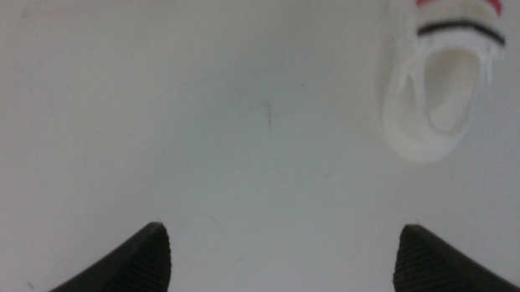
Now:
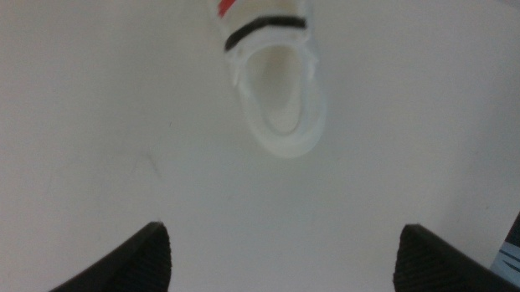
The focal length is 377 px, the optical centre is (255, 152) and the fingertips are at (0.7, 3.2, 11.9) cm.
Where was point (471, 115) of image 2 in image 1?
out of view
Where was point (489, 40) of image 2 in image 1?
out of view
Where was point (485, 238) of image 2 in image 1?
out of view
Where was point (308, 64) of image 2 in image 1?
[482, 80]
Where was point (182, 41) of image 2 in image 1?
[351, 15]
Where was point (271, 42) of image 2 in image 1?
[466, 45]
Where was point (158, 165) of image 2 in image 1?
[274, 117]
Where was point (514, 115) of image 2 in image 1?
out of view
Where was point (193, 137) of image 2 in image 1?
[320, 106]
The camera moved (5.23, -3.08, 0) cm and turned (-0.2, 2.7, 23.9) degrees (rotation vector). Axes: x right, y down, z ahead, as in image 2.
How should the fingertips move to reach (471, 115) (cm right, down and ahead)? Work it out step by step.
Same point in image 1: out of view, so can't triangulate
Depth by eye ≈ 21.4 cm
Right of the camera = (x − centre x) × depth / focal length = (471 − 255) × 21.4 / 377 = 12.3 cm
Down from the camera = (y − centre y) × depth / focal length = (115 − 152) × 21.4 / 377 = -2.1 cm
Offset = (right, down, depth) − fingertips = (12.3, -2.1, 21.4) − (0.7, 3.2, 11.9) = (11.6, -5.3, 9.5) cm
If I closed now, would that point be between the fingertips? no
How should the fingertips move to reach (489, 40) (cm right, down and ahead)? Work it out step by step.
Same point in image 1: out of view, so can't triangulate
Depth by eye ≈ 20.8 cm
Right of the camera = (x − centre x) × depth / focal length = (489 − 255) × 20.8 / 377 = 12.9 cm
Down from the camera = (y − centre y) × depth / focal length = (40 − 152) × 20.8 / 377 = -6.2 cm
Offset = (right, down, depth) − fingertips = (12.9, -6.2, 20.8) − (0.7, 3.2, 11.9) = (12.2, -9.4, 8.9) cm
If I closed now, would that point be between the fingertips? no
